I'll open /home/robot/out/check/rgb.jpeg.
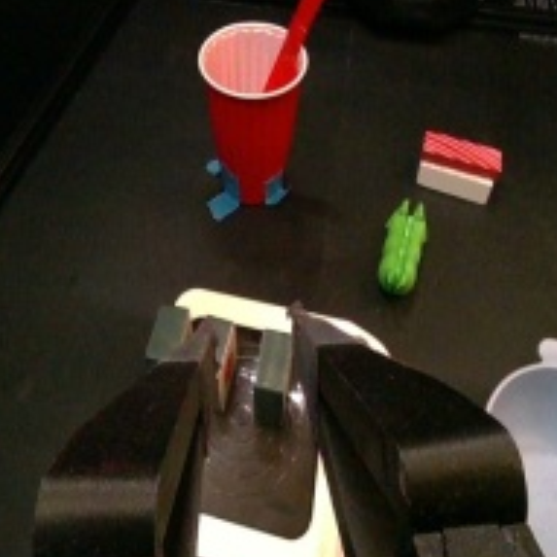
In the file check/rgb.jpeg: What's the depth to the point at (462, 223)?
46.7 cm.
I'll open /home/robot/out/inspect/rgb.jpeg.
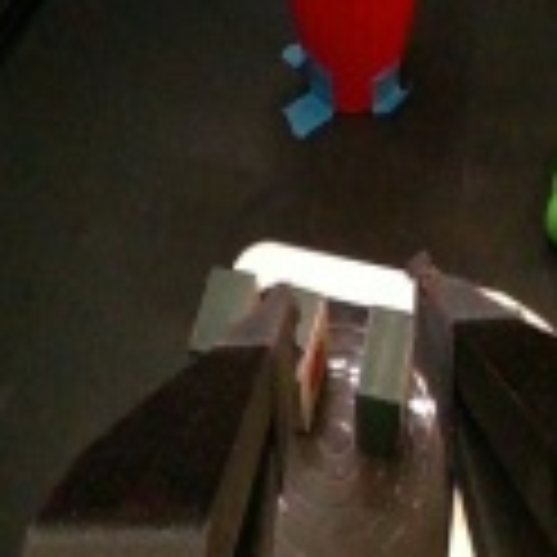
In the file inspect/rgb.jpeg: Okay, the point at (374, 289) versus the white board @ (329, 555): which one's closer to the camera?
The white board @ (329, 555).
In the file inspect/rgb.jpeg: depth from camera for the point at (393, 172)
44.4 cm.
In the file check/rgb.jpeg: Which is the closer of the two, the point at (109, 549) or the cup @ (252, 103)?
The point at (109, 549).
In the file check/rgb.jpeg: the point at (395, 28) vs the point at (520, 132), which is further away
The point at (395, 28).
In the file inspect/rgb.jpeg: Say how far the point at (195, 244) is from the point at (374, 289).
11.9 cm.
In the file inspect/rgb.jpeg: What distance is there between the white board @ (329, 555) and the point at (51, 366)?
18.1 cm.
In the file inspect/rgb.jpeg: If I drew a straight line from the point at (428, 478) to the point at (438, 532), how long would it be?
1.9 cm.
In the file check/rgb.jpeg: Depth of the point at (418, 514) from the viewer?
7.3 cm.
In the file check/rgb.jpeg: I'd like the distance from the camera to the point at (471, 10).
63.6 cm.
